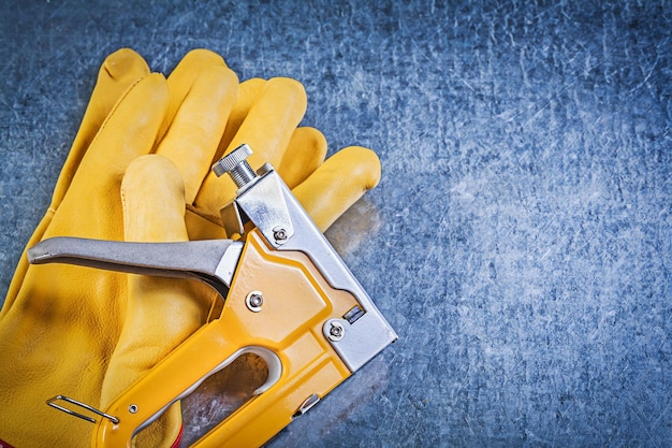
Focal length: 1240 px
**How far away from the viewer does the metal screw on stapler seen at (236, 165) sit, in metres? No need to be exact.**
0.61 metres

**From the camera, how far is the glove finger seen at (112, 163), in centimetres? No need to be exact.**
66 centimetres

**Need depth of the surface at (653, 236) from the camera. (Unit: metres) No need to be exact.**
0.70 metres

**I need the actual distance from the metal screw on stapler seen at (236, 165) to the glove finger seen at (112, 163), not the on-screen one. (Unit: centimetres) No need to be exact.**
9 centimetres

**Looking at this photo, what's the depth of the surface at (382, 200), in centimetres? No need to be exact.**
71 centimetres

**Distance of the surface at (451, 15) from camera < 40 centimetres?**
no

